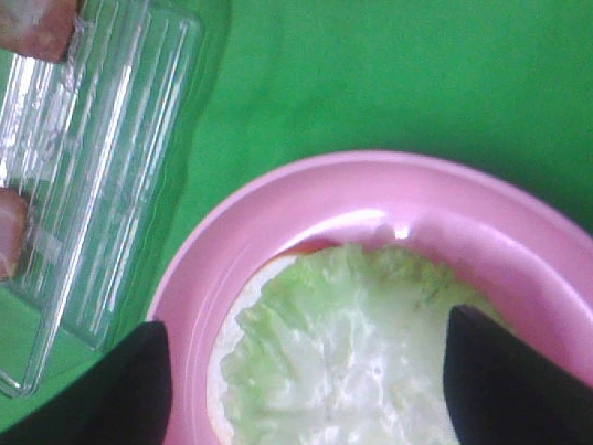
| farther one between pixel (342, 271) and pixel (91, 209) | pixel (91, 209) |
| camera depth of the lettuce at (352, 374) | 207 millimeters |
| pixel (441, 25) z-depth | 214 millimeters |
| estimated depth of pixel (293, 224) | 227 millimeters |
| lens-to-pixel (522, 72) distance | 202 millimeters |
| pixel (390, 294) depth (from camera) | 200 millimeters |
| range to pixel (498, 140) | 206 millimeters |
